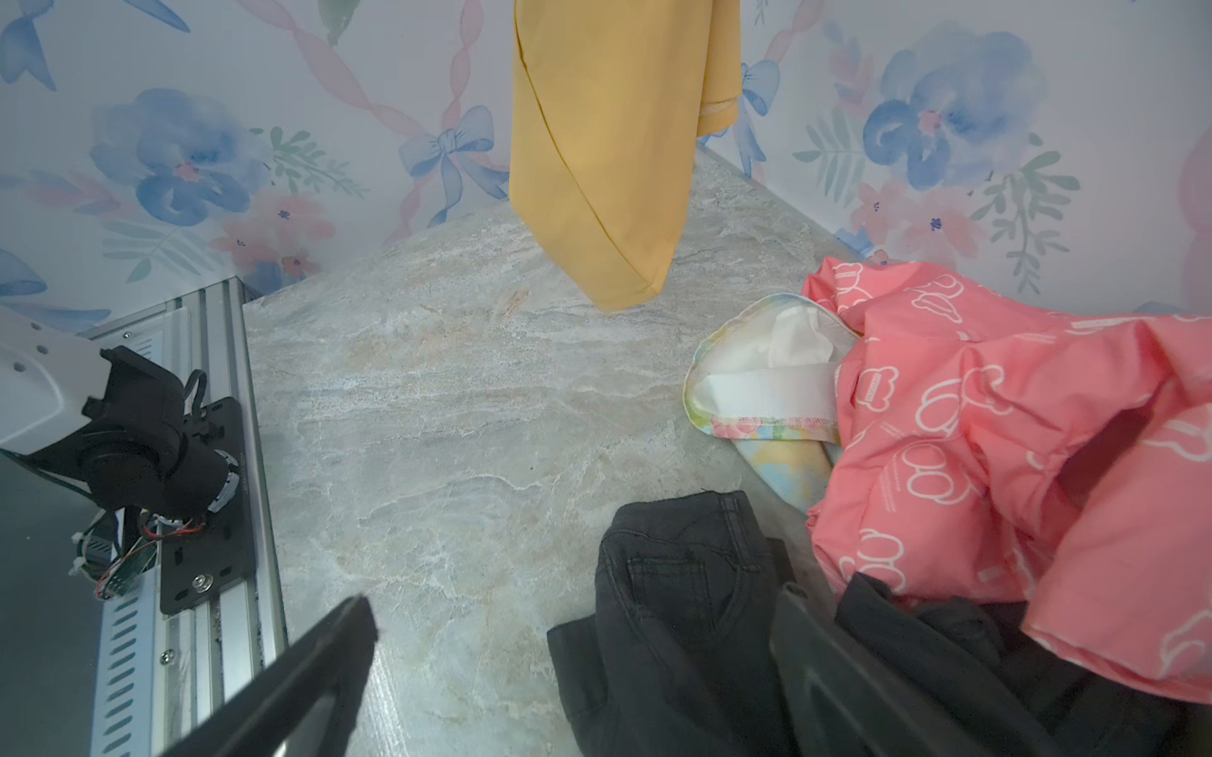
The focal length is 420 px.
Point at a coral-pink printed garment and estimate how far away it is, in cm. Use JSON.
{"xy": [1020, 482], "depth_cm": 24.0}
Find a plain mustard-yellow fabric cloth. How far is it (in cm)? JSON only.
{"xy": [625, 72], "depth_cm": 26.0}
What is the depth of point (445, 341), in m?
0.496
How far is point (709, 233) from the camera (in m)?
0.573
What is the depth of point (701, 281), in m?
0.523
